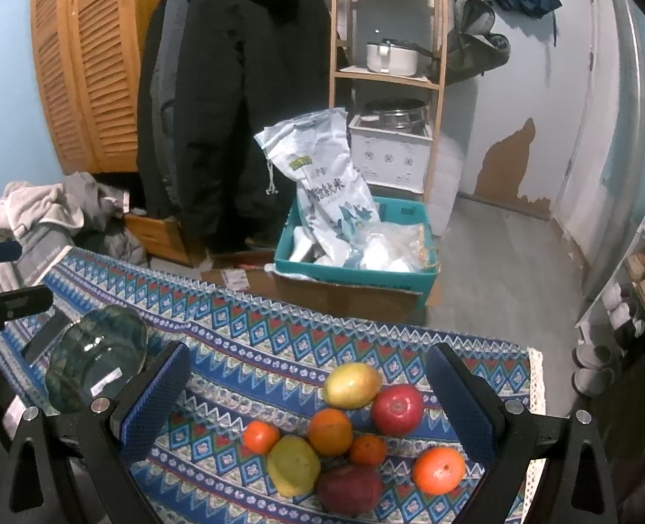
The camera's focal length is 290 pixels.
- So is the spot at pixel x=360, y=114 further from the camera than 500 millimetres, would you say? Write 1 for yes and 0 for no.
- 1
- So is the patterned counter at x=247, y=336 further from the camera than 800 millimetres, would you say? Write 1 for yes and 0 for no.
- 0
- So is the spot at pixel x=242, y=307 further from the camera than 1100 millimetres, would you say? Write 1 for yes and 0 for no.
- 0
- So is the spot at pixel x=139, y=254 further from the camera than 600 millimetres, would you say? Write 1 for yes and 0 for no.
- 1
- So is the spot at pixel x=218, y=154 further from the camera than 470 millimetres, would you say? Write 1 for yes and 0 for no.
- 1
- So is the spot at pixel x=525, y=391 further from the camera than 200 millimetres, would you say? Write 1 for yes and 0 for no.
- 1
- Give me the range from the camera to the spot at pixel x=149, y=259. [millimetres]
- 1100 millimetres.
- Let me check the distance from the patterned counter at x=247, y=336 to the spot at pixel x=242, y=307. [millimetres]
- 55 millimetres.
